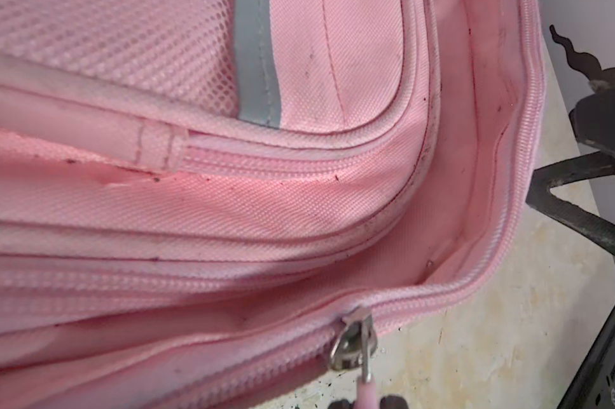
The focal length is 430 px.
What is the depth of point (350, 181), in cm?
12.8
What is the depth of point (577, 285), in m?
0.495
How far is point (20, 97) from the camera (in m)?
0.076
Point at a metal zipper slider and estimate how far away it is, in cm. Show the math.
Location: (353, 347)
Opposite edges: (349, 369), (360, 306)
Apparent size = √((360 - 349)² + (369 - 306)²) = 64 px
True size ≈ 1.4 cm
Distance from the camera = focal length · true size / apparent size = 430 · 1.4 / 64 = 9.4 cm
